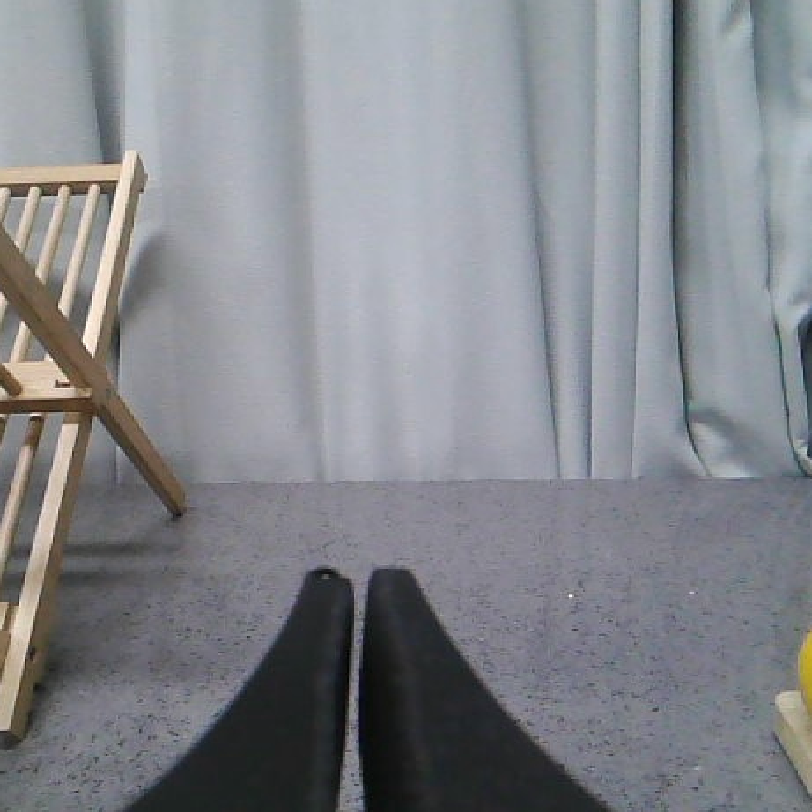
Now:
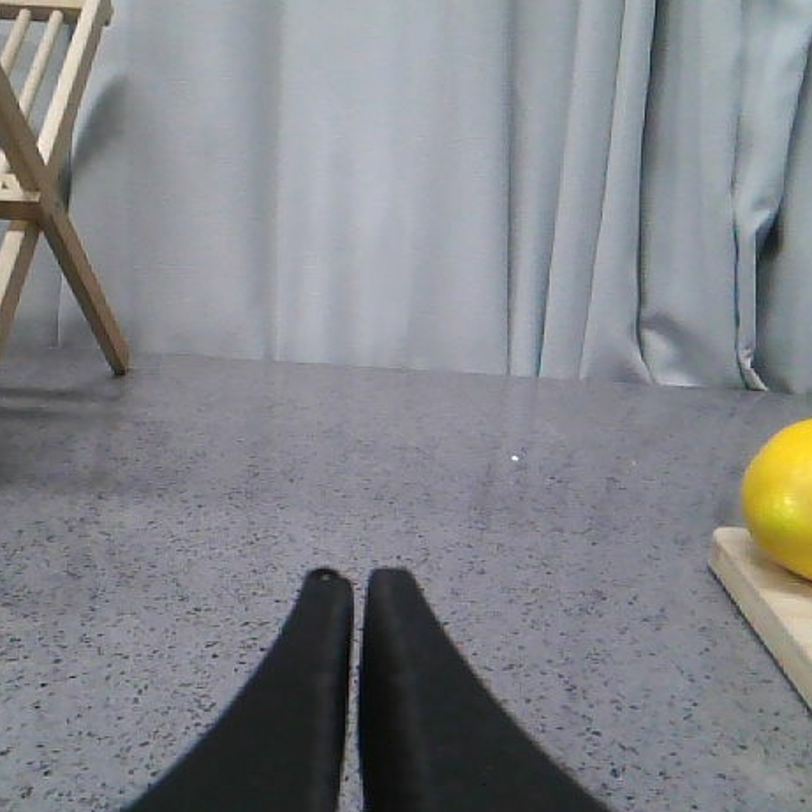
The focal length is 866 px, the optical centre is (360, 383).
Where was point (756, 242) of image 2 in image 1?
[799, 335]
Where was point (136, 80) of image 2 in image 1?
[174, 233]
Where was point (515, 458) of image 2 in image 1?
[571, 596]
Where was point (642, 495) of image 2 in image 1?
[702, 637]
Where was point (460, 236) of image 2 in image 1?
[498, 349]
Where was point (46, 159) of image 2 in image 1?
[93, 351]
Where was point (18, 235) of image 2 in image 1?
[73, 427]
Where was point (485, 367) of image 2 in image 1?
[534, 472]
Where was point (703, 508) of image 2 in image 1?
[766, 649]
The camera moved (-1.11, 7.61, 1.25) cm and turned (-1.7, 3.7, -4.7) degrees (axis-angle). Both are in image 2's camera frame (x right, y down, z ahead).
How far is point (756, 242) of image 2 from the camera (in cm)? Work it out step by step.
Match in image 1: (799, 335)
Lens distortion: small
Corrected for the turn = (799, 335) rotated by (1.7, -3.7, 4.7) degrees = (735, 344)
Disparity in y = 344 − 242 = 102 px
Pixels from centre = 344 − 383 = -39 px
Depth = (focal length × move down − pixels from centre × move ahead) / disparity = (866 × 7.61 − (-39) × 1.25) / 102 = (6590.26 − (-48.75)) / 102 = 6639.01 / 102 = 65.1 cm
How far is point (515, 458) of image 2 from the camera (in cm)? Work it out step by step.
Match in image 1: (571, 596)
Lens distortion: small
Corrected for the turn = (571, 596) rotated by (1.7, -3.7, 4.7) degrees = (495, 580)
Disparity in y = 580 − 458 = 122 px
Pixels from centre = 580 − 383 = 197 px
Depth = (focal length × move down − pixels from centre × move ahead) / disparity = (866 × 7.61 − 197 × 1.25) / 122 = (6590.26 − 246.25) / 122 = 6344.01 / 122 = 52.0 cm
